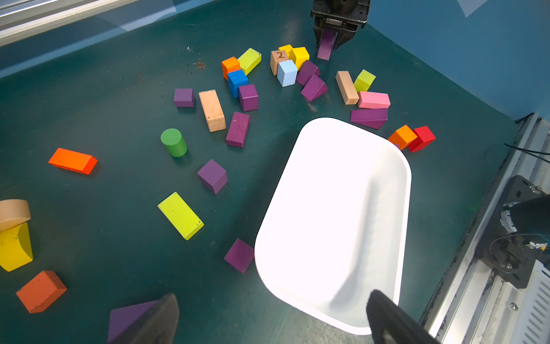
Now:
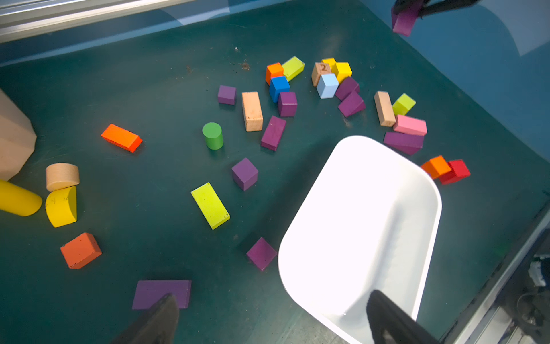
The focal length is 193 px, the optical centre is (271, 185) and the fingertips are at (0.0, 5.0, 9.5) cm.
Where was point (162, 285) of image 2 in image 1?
[138, 309]
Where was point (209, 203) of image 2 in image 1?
[179, 214]
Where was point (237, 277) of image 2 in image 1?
[219, 285]
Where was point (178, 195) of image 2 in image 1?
[144, 212]
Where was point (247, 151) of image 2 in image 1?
[213, 152]
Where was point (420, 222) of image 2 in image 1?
[394, 194]
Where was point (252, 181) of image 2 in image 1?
[222, 182]
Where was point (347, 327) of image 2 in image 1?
[337, 312]
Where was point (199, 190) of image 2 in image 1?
[166, 201]
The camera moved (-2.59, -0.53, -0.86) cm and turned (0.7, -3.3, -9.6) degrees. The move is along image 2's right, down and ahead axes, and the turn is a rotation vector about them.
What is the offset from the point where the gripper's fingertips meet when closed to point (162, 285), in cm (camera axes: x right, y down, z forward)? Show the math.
Same point in image 1: (138, 309)
Lens distortion: small
Corrected for the turn = (138, 309) rotated by (-0.7, 3.3, 9.6) degrees = (135, 285)
Disparity in x = 135 − 162 = -27 px
Pixels from centre = 135 − 271 = -136 px
Depth = (focal length × move right − pixels from centre × move ahead) ÷ disparity = (193 × (-2.59) − (-136) × (-0.86)) ÷ (-27) = (-499.87 − 116.96) ÷ (-27) = -616.83 ÷ (-27) = 22.8 cm
Right of the camera ≈ -12.8 cm
Down from the camera ≈ 11.0 cm
From the fingertips = (right, down, depth) − fingertips = (-12.8, 11.0, 22.8) − (0.0, 5.0, 9.5) = (-12.8, 6.0, 13.3) cm
Between the fingers? no
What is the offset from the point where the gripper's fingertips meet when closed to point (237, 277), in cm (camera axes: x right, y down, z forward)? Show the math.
Same point in image 1: (219, 285)
Lens distortion: small
Corrected for the turn = (219, 285) rotated by (-0.7, 3.3, 9.6) degrees = (215, 277)
Disparity in x = 215 − 237 = -22 px
Pixels from centre = 215 − 271 = -56 px
Depth = (focal length × move right − pixels from centre × move ahead) ÷ disparity = (193 × (-2.59) − (-56) × (-0.86)) ÷ (-22) = (-499.87 − 48.16) ÷ (-22) = -548.03 ÷ (-22) = 24.9 cm
Right of the camera ≈ -4.4 cm
Down from the camera ≈ 11.1 cm
From the fingertips = (right, down, depth) − fingertips = (-4.4, 11.1, 24.9) − (0.0, 5.0, 9.5) = (-4.4, 6.1, 15.4) cm
Between the fingers? no
